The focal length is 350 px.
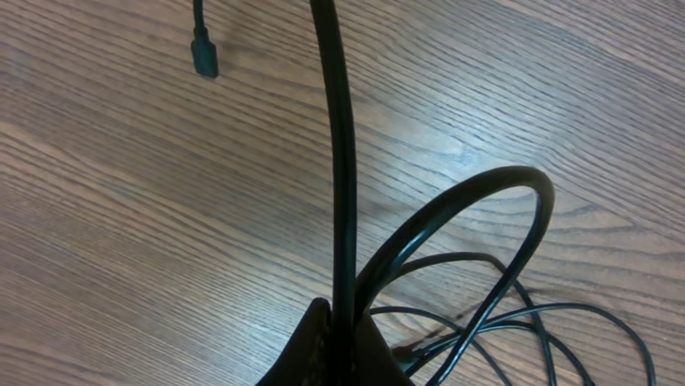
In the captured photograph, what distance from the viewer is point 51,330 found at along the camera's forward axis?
0.28m

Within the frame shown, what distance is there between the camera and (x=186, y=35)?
23.2cm

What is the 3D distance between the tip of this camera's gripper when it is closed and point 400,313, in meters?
0.18

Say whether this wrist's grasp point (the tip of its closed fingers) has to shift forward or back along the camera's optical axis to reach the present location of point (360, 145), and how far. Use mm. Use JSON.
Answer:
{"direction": "forward", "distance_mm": 145}

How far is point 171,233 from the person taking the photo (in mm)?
259

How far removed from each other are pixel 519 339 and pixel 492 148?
0.15 meters

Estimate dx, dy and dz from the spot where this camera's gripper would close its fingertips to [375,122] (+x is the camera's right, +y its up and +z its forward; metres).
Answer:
(0.022, 0.082, 0.141)

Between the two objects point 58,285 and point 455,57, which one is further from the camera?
point 58,285

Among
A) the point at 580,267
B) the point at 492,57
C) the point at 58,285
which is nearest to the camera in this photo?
the point at 492,57

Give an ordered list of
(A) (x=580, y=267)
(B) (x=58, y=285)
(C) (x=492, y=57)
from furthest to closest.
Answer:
(B) (x=58, y=285), (A) (x=580, y=267), (C) (x=492, y=57)

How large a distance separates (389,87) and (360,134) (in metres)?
0.04

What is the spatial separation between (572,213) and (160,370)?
34.0 cm

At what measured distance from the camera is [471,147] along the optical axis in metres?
0.24

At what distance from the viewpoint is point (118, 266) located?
0.27 metres

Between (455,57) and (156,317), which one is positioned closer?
(455,57)

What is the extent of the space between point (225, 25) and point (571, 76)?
230 mm

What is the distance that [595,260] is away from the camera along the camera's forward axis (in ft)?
0.81

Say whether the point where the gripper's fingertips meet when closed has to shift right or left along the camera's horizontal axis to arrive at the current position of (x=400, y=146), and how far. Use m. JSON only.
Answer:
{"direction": "right", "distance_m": 0.040}

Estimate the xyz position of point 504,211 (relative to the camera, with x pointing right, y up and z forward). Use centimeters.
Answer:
(11.3, -1.3, 24.3)

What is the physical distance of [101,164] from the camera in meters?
0.25

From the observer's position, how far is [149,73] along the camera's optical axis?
0.781 ft

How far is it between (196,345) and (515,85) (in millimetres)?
305

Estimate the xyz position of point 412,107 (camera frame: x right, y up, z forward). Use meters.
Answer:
(0.046, 0.058, 0.233)

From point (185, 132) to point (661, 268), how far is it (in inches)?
13.85

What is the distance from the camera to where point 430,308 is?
260 millimetres

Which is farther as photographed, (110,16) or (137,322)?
(137,322)

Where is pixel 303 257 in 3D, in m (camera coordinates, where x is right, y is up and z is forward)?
(-0.030, -0.047, 0.257)
